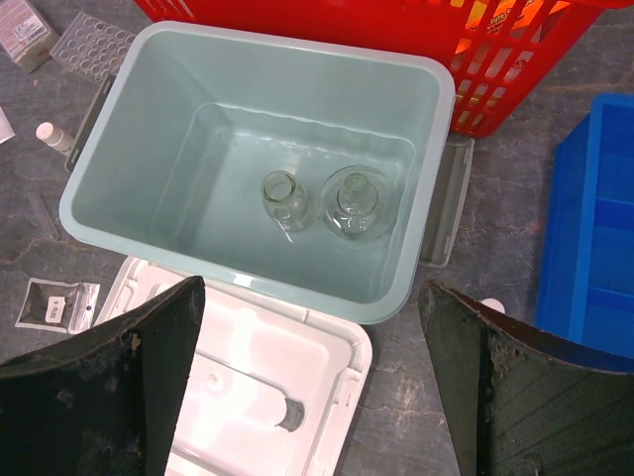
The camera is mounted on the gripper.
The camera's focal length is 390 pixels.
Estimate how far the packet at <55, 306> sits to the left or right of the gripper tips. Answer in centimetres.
Around 29.9cm to the left.
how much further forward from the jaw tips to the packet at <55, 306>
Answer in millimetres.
146mm forward.
